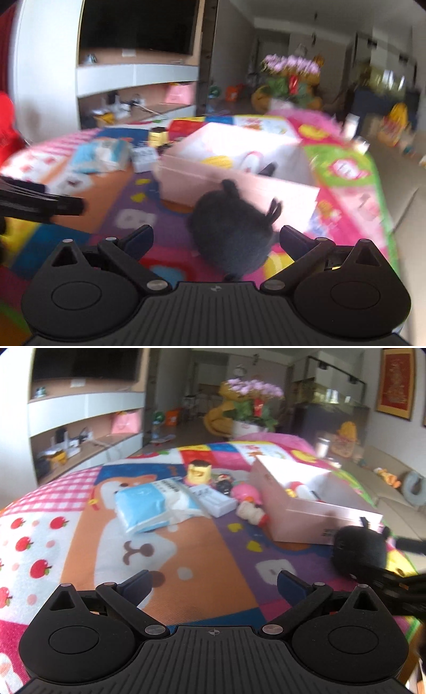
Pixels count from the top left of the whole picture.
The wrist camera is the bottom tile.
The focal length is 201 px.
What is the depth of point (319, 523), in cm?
24.2
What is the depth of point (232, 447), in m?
0.608
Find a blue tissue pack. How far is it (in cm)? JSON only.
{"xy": [144, 507], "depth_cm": 21.8}
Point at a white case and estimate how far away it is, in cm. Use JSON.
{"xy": [213, 499], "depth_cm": 30.0}
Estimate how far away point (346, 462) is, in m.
1.479
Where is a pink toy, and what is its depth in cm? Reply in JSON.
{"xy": [246, 493], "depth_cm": 30.1}
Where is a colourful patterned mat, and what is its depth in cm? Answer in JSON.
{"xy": [79, 534], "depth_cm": 21.3}
